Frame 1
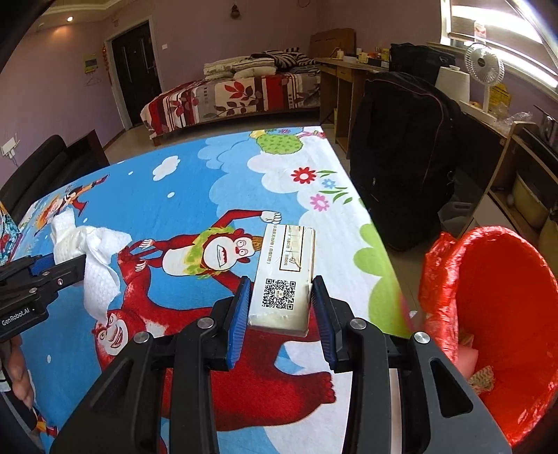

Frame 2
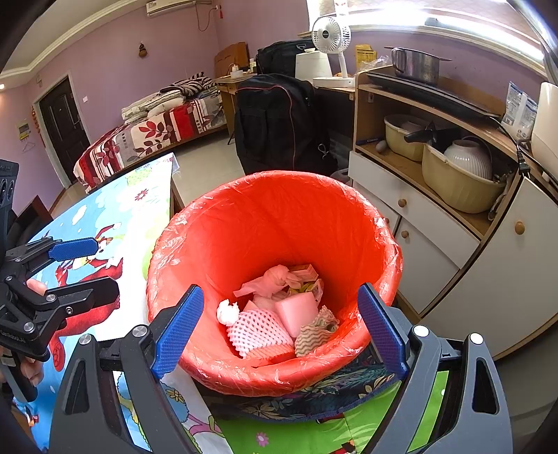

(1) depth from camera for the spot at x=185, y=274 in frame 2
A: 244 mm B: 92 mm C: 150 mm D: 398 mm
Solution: A
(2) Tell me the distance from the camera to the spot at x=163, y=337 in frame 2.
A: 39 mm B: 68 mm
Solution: B
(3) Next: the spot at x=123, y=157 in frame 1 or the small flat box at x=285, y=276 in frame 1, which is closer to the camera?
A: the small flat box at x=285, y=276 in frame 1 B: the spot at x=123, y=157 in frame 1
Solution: A
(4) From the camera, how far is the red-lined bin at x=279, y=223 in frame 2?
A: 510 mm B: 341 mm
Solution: B
